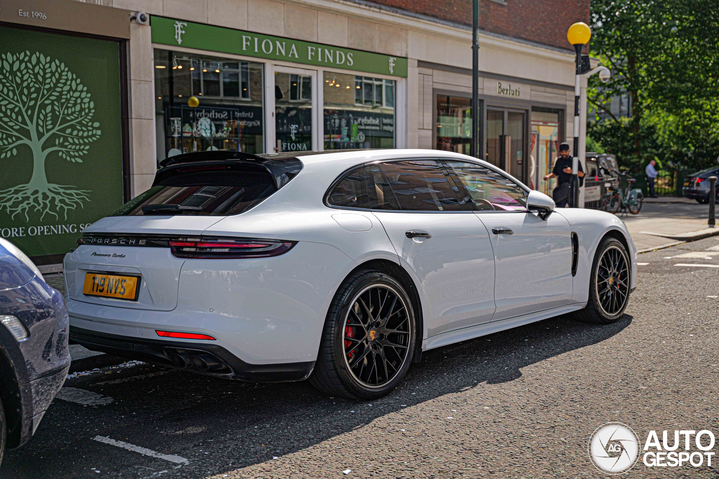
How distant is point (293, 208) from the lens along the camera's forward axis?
4094mm

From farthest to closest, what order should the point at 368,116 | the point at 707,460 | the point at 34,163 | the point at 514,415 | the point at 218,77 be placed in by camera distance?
1. the point at 368,116
2. the point at 218,77
3. the point at 34,163
4. the point at 514,415
5. the point at 707,460

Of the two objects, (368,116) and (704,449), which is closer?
(704,449)

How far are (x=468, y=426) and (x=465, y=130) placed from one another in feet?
42.9

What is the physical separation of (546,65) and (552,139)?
213 cm

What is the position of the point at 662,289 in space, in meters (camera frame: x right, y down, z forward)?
(3.64, 0.60, 8.42)

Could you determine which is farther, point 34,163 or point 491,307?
point 34,163

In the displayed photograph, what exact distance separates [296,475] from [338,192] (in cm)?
183

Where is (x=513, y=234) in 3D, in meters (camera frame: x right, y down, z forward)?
(1.16, -0.04, 5.28)

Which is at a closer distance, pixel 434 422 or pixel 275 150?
pixel 434 422

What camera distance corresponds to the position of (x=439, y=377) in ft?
15.8

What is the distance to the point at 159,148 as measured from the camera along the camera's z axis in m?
10.4

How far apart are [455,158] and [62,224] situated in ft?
20.3

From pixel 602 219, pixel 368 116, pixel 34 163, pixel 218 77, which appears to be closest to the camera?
pixel 602 219

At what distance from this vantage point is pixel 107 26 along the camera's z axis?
946 centimetres

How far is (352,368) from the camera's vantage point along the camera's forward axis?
13.6 ft

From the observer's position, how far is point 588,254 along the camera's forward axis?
604 cm

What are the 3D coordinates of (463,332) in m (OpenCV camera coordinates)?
(0.73, 0.66, 4.95)

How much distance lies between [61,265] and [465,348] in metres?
6.03

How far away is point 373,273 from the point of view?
425 centimetres

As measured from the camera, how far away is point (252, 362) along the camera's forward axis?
3.77m

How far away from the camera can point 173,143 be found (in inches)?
418

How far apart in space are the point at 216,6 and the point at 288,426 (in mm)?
8494
